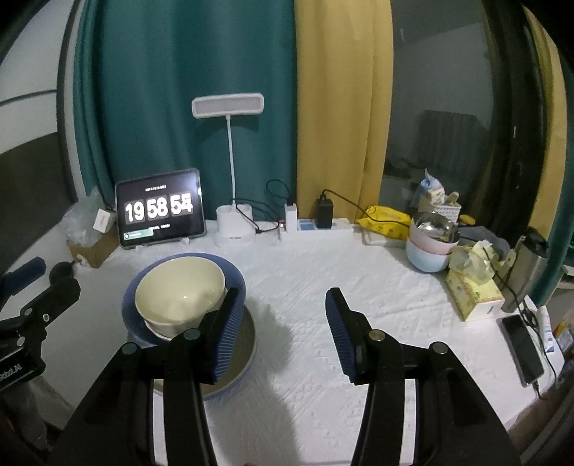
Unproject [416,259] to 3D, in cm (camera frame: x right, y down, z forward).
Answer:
(27.6, 5.3, 39.8)

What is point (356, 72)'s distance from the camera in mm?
365

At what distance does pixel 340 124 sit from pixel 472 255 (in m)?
0.388

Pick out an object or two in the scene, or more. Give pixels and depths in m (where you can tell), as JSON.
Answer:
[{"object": "phone", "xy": [522, 346]}, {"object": "bottle", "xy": [524, 269]}, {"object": "tablet clock", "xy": [159, 209], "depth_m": 0.507}, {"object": "tissue box", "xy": [474, 290]}, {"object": "desk lamp", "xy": [234, 223], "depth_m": 0.539}, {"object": "power strip", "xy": [312, 228], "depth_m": 0.550}]

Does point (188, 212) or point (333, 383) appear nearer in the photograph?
point (333, 383)

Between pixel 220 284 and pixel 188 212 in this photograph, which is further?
pixel 188 212

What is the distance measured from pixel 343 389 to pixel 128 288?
0.314 metres

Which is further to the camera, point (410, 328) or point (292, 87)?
point (292, 87)

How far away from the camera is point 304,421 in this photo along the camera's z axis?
190 millimetres

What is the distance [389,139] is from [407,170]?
0.495ft

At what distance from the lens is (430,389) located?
4.8cm

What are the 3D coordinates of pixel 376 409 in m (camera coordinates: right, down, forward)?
(0.025, 0.048, 0.042)

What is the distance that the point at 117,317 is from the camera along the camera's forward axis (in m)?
0.303

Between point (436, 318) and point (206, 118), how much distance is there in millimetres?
651

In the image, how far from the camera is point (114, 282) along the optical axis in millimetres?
379

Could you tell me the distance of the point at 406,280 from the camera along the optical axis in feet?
1.311

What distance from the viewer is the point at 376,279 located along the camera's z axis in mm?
412

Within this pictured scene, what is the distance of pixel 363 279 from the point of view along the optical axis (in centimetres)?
41.6
